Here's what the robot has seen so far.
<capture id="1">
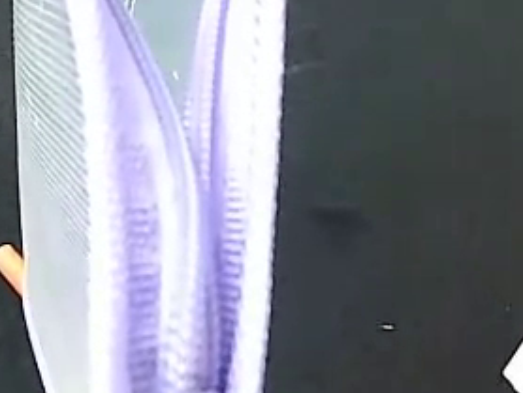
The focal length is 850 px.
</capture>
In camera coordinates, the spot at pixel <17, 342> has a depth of 30 centimetres.
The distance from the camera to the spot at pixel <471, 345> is 32 centimetres.
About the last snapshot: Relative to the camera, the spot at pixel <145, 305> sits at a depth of 10 centimetres.
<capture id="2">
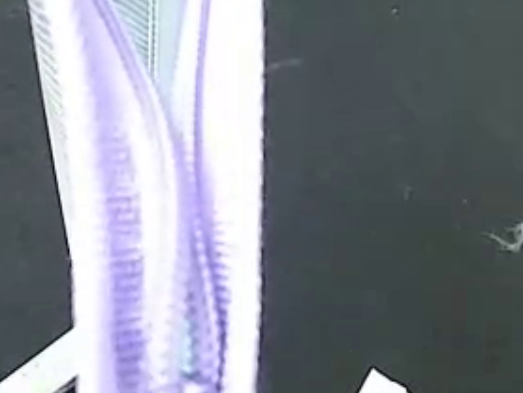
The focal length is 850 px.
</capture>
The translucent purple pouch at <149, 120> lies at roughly 11 centimetres from the camera.
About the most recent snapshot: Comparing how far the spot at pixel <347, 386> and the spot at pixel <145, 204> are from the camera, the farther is the spot at pixel <347, 386>.
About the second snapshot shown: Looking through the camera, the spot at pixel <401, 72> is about 43 centimetres away.
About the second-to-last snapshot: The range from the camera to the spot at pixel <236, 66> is 11 centimetres.
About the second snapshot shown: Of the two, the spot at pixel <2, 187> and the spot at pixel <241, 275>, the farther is the spot at pixel <2, 187>.
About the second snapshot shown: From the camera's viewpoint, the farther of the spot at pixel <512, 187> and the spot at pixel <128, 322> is the spot at pixel <512, 187>.
